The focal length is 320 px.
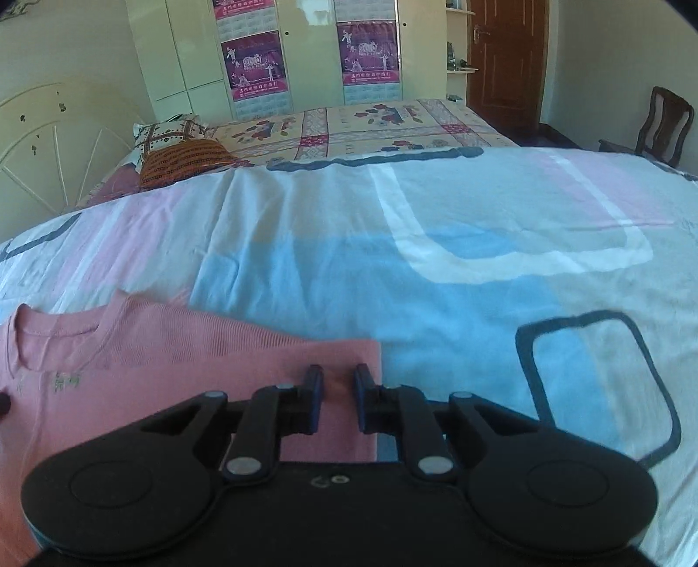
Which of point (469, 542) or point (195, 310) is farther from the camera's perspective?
point (195, 310)

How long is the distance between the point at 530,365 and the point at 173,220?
32.6 centimetres

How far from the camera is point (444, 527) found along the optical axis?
0.040m

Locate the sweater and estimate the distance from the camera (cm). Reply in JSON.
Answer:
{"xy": [183, 371], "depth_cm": 16.7}

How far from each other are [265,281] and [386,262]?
8.4cm

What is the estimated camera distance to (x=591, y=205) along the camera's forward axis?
0.793 ft

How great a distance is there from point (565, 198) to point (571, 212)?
0.023m

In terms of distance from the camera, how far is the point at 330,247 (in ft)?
0.765

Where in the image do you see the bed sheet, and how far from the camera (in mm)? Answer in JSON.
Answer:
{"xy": [436, 271], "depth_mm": 208}

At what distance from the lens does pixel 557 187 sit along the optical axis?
26.6 centimetres

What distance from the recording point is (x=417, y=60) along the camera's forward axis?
174.4 cm

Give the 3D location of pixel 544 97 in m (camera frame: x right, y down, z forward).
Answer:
(1.946, -1.938, 2.250)

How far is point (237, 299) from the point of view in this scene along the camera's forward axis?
0.209 m

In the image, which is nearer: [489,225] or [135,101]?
[489,225]

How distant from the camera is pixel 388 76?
72.01 inches

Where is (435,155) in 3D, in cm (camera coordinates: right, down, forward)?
(9.9, -15.3, 31.8)

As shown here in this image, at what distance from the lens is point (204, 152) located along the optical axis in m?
1.083

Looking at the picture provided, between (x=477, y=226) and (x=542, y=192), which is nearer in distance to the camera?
(x=477, y=226)

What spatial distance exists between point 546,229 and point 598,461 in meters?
0.229
